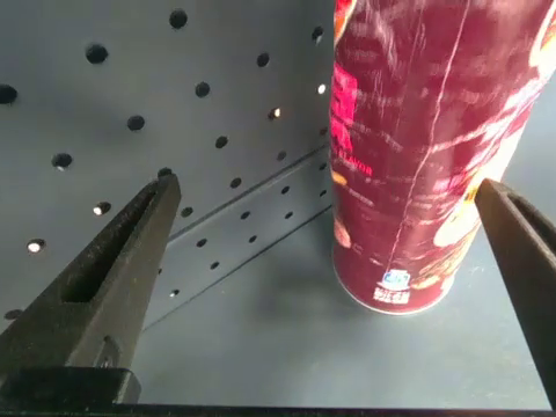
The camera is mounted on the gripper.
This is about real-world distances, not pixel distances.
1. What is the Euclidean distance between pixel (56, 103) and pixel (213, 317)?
12 cm
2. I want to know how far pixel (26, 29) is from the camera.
9 cm
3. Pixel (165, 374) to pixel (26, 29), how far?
15 cm
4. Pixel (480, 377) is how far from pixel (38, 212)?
19 cm
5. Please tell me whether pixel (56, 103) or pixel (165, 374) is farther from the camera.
Pixel (165, 374)
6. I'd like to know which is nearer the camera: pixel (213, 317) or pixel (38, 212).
Pixel (38, 212)
